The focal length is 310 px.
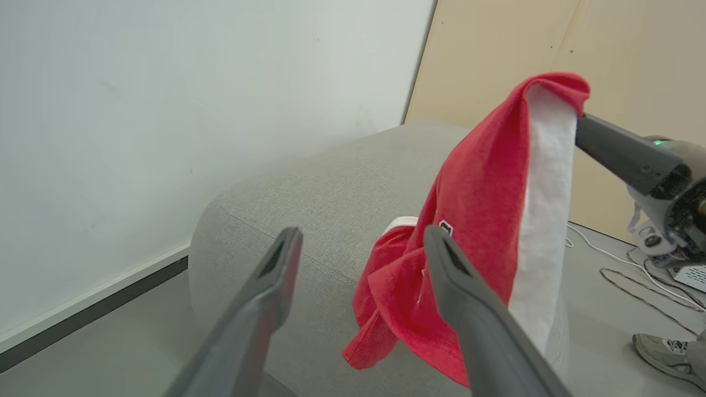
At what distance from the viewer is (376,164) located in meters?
0.594

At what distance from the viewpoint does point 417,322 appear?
0.186 m

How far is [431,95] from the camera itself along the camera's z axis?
5.330 feet

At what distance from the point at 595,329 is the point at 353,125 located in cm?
107.9

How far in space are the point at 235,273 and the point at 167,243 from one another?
35.0 centimetres

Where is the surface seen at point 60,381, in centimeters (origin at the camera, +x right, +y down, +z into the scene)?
(-48.0, 29.9, 46.0)

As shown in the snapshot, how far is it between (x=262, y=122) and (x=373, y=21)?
0.590 m

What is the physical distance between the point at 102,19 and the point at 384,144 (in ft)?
1.719

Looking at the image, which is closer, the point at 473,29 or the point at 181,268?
the point at 181,268

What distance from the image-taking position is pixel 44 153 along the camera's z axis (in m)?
0.422

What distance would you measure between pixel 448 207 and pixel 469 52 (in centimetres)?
156.9

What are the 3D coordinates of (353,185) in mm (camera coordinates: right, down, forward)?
(1, -21, 514)

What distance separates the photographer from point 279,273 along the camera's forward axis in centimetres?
8.3

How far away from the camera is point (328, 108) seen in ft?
3.388

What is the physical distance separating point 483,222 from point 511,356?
113 millimetres

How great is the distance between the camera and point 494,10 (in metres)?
1.373

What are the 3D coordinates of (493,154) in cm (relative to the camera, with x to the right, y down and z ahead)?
(7.4, -2.3, 16.0)

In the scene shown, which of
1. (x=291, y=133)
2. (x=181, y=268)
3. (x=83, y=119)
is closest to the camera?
(x=83, y=119)

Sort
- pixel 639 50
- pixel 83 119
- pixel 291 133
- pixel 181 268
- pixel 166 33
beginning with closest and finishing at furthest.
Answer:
pixel 83 119 < pixel 166 33 < pixel 181 268 < pixel 291 133 < pixel 639 50

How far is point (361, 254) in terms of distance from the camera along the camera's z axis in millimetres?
389

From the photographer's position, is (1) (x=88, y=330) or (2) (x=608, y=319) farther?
(2) (x=608, y=319)

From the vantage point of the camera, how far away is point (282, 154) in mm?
910

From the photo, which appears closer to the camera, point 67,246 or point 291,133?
point 67,246
